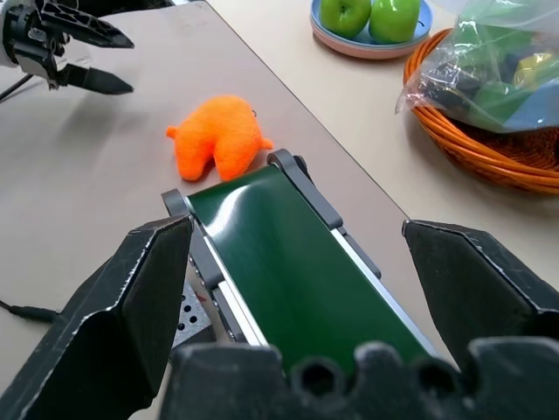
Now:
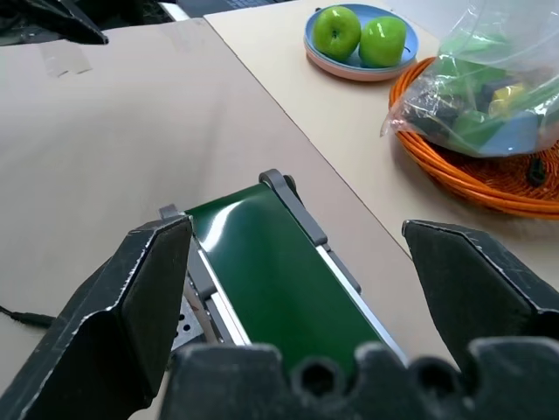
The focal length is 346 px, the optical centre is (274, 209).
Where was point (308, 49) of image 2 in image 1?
[315, 27]
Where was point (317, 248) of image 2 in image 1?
[332, 231]
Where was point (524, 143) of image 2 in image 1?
[554, 114]
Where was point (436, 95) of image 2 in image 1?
[456, 66]
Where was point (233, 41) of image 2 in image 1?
[236, 22]
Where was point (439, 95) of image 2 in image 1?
[460, 66]
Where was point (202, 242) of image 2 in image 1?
[207, 229]
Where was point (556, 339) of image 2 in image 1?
on the gripper
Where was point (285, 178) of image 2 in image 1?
[295, 158]
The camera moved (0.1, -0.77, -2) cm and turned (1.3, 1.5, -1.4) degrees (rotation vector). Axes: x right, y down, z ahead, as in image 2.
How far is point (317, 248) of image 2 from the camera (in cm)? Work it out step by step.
Same point in image 1: (332, 231)
Lens distortion: small
Corrected for the turn = (332, 231) rotated by (-1.3, -1.5, 1.4) degrees = (322, 240)
Disparity in y = 240 - 248 = -8 px, too small to triangulate
Depth by eye ~ 26.3 cm
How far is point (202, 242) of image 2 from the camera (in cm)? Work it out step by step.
Same point in image 1: (207, 229)
Lens distortion: small
Corrected for the turn = (207, 229) rotated by (-1.3, -1.5, 1.4) degrees = (197, 235)
Disparity in y = 235 - 242 = -7 px, too small to triangulate
Depth by eye ~ 26.0 cm
